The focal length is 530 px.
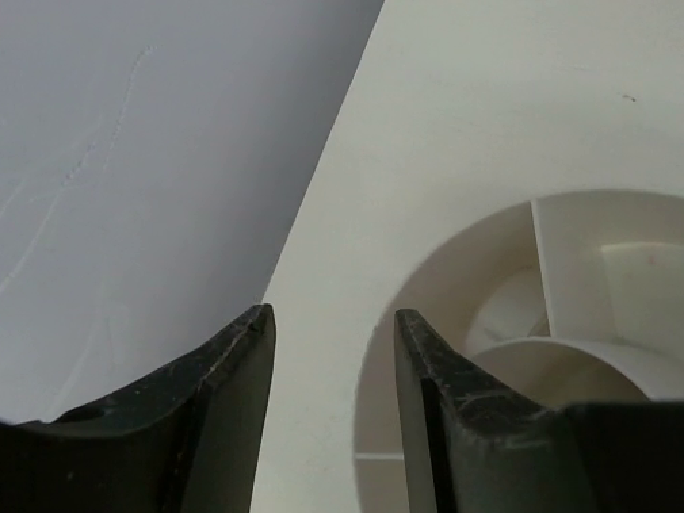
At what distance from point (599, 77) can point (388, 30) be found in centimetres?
14.2

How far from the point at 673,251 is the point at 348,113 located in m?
0.21

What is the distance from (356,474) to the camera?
17.6cm

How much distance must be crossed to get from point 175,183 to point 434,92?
169 millimetres

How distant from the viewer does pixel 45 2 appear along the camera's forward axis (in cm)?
25.7

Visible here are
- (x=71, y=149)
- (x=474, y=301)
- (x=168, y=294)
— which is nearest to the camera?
(x=474, y=301)

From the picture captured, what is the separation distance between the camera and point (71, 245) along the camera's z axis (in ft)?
1.02

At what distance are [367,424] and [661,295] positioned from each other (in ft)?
0.42

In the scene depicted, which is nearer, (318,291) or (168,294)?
(318,291)

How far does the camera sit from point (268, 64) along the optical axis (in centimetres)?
35.0

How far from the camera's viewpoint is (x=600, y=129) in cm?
23.8

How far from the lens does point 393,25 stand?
33.2cm

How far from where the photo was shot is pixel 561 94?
25.3cm

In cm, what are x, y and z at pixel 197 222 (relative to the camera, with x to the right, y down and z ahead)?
(-9.8, -2.3, 36.0)

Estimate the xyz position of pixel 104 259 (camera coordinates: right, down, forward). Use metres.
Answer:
(-0.145, 0.002, 0.327)

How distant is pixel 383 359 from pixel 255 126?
22.8 cm

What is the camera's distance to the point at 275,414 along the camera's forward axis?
34.1 centimetres

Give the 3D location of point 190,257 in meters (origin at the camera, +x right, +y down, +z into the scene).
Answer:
(-0.104, 0.001, 0.367)

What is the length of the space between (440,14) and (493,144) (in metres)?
0.09

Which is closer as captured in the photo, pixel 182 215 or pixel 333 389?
pixel 333 389

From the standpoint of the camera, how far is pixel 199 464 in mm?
79

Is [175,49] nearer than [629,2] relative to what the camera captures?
No

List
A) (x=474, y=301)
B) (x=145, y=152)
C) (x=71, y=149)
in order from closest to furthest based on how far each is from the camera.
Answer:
(x=474, y=301), (x=71, y=149), (x=145, y=152)
